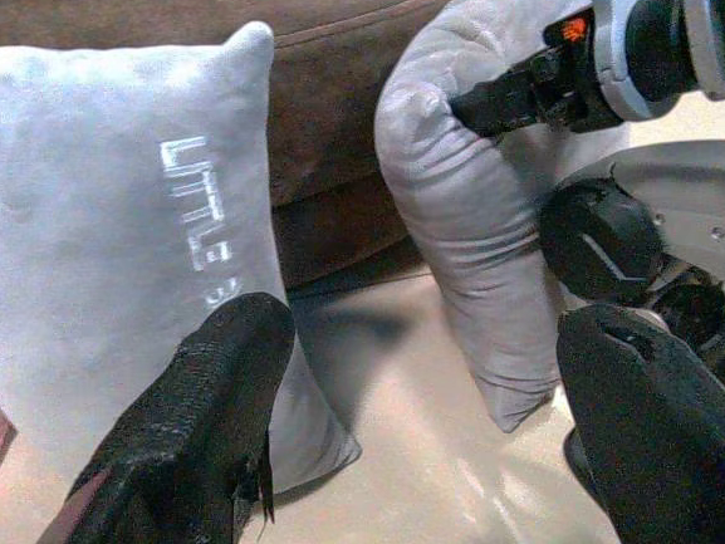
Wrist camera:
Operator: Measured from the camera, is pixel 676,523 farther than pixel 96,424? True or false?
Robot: False
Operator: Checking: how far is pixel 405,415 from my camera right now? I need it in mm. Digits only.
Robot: 558
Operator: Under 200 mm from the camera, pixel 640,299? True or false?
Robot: False
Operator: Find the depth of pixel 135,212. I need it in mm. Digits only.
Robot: 274
